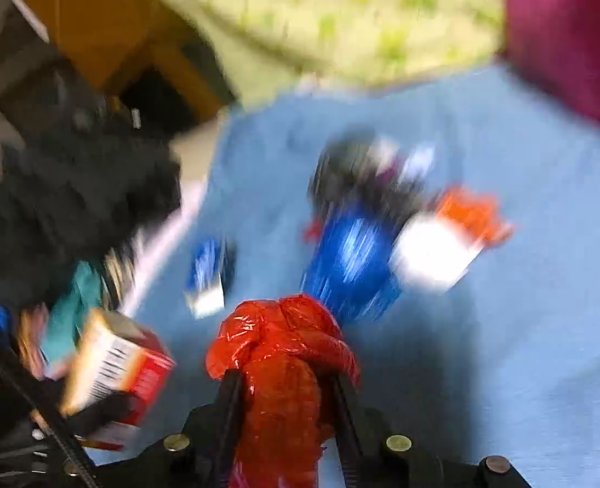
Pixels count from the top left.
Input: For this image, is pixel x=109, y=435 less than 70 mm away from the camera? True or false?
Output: False.
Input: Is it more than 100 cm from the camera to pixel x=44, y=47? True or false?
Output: True.
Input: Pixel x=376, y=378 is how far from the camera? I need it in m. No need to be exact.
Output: 0.23 m.
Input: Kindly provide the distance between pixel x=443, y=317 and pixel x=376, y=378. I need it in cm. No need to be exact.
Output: 7 cm.
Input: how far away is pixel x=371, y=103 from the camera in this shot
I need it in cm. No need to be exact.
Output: 62 cm.
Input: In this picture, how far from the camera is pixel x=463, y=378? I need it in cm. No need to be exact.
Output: 19 cm.
